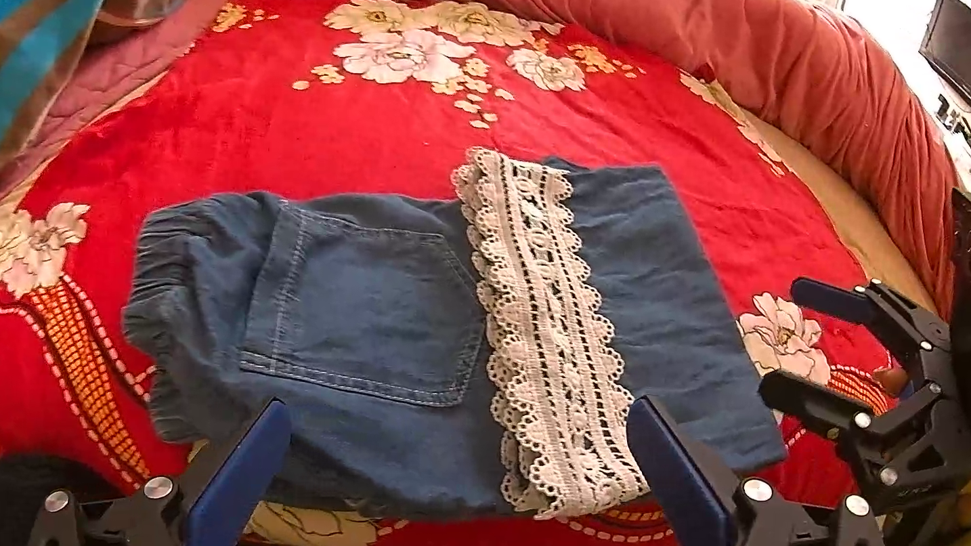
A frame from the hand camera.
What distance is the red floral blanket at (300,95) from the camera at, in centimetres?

34 cm

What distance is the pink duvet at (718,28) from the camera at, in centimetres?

54 cm

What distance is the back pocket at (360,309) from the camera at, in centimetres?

19 cm

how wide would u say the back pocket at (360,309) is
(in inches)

4 in

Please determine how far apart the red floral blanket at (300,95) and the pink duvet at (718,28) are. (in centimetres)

72 cm

